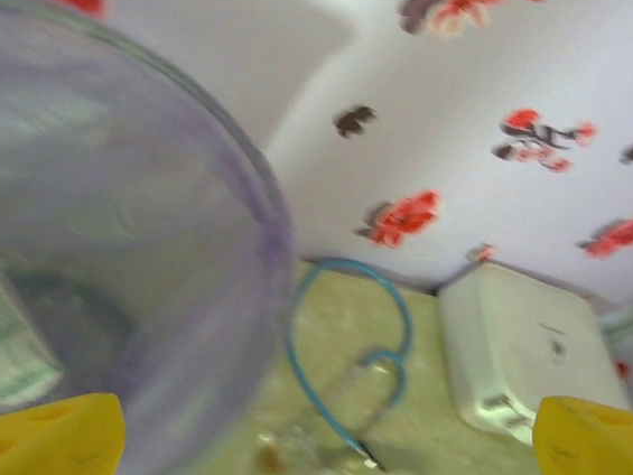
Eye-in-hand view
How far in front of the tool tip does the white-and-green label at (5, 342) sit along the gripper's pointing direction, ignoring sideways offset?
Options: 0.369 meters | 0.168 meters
0.168 meters
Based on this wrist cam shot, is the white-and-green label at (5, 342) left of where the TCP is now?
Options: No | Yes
Yes
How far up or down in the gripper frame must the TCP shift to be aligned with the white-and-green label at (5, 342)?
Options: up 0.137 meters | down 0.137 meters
down 0.137 meters
